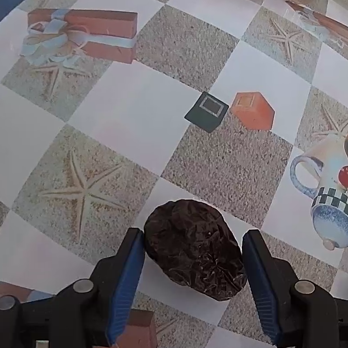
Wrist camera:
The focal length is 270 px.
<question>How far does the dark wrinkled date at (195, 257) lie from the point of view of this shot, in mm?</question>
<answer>98 millimeters or so.</answer>
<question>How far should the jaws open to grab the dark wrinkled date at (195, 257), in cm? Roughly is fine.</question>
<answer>Just about 3 centimeters.</answer>
